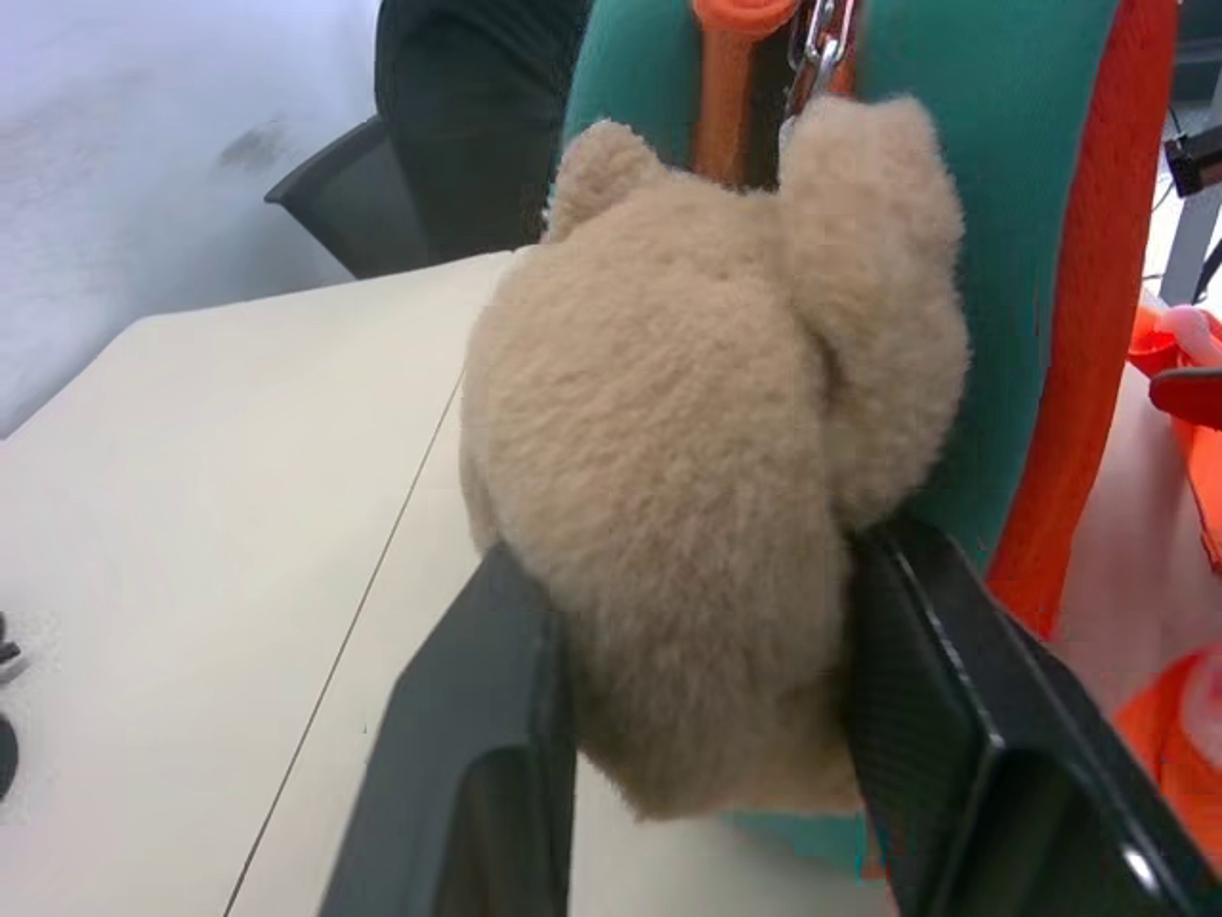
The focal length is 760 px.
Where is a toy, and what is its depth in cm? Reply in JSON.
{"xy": [707, 572], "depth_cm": 6.9}
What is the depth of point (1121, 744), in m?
0.062
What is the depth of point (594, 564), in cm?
6.9
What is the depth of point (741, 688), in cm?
7.3
